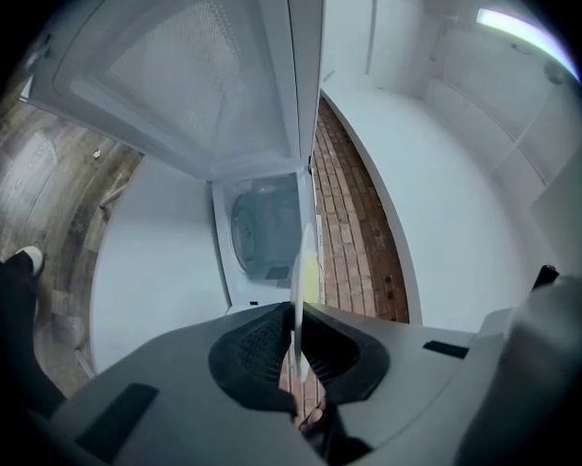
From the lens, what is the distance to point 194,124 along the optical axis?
12.3 cm

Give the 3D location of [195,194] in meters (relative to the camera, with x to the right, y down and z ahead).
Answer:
(-0.199, -0.080, 0.261)

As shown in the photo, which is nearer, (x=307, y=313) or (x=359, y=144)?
(x=307, y=313)

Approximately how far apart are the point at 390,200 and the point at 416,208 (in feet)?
0.476

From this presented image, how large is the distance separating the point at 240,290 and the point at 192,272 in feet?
0.442

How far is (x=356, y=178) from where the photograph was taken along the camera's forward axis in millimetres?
844

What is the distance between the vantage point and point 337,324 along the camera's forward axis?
69 millimetres

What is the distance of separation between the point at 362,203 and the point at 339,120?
1.050 meters

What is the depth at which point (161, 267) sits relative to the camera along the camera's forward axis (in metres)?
0.171

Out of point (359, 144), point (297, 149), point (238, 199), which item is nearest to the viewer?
point (297, 149)

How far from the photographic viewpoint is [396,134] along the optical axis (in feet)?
2.731

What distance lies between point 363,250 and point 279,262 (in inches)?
16.42

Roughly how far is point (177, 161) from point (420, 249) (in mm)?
834

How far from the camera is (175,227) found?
0.682 feet

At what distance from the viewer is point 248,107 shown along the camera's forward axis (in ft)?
0.387

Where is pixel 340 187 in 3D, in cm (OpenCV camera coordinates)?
(30.1, -28.1, 82.7)

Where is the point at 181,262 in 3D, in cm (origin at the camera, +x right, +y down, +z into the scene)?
(-19.3, 5.3, 21.4)

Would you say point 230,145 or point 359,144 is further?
point 359,144

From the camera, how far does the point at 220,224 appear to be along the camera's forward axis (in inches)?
12.29

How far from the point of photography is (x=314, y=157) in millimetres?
960

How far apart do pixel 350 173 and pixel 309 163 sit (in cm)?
74.5

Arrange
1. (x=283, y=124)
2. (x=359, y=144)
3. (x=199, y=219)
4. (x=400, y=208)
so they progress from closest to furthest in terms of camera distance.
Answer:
1. (x=283, y=124)
2. (x=199, y=219)
3. (x=400, y=208)
4. (x=359, y=144)

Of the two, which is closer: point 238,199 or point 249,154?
point 249,154
